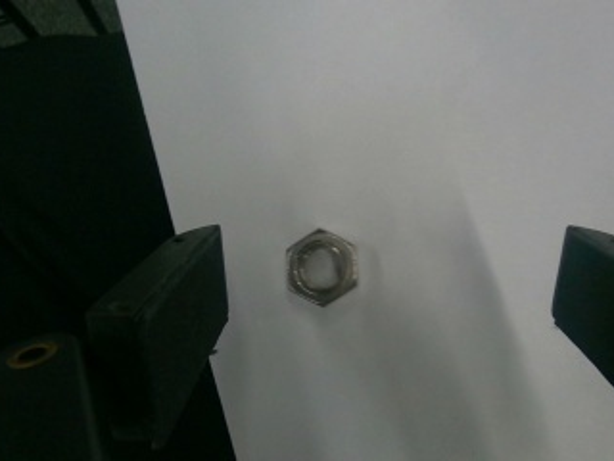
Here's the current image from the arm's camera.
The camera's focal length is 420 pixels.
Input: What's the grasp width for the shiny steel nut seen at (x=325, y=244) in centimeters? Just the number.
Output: 2.0
